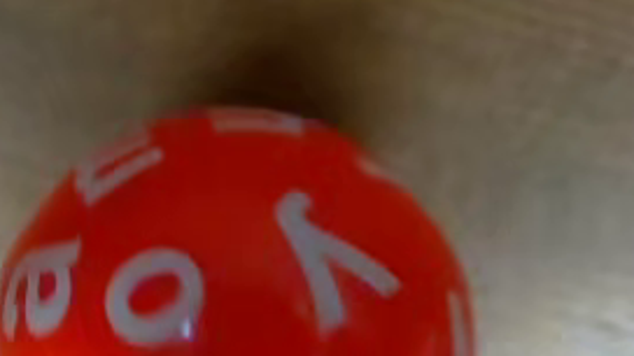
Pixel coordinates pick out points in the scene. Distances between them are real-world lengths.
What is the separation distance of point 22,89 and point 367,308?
0.076 m

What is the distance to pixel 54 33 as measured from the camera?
0.125 metres

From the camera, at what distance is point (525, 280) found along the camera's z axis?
0.141m

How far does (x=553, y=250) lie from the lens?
0.457 feet

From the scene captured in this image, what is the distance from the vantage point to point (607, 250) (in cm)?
14.0

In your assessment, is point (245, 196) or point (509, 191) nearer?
point (245, 196)

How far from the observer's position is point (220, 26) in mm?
126

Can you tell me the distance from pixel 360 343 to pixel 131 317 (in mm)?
26

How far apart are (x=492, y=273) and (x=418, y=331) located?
0.171ft

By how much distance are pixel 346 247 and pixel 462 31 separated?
53 millimetres

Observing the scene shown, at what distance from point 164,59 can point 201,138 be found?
0.036m

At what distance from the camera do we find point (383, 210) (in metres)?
0.097

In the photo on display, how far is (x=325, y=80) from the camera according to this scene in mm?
129

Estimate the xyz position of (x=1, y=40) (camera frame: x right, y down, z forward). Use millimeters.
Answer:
(-55, -24, 125)

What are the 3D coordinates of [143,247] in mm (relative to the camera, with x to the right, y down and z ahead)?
(-20, 8, 86)

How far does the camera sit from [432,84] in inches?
5.12

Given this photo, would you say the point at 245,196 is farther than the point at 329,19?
No

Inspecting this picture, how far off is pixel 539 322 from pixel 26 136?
0.098m

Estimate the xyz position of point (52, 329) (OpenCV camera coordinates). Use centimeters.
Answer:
(-3.1, 1.8, 8.5)

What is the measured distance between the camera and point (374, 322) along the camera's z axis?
0.088m
